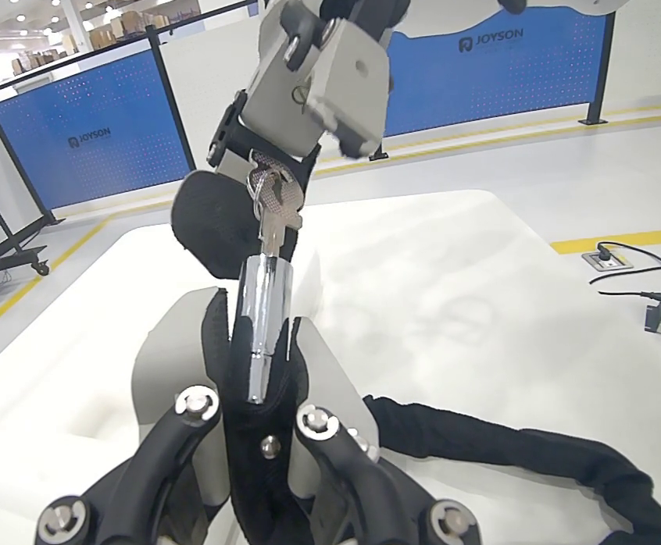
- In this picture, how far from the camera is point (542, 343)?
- 317mm.
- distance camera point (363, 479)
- 72mm.
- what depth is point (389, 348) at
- 322mm.
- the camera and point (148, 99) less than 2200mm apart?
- No.
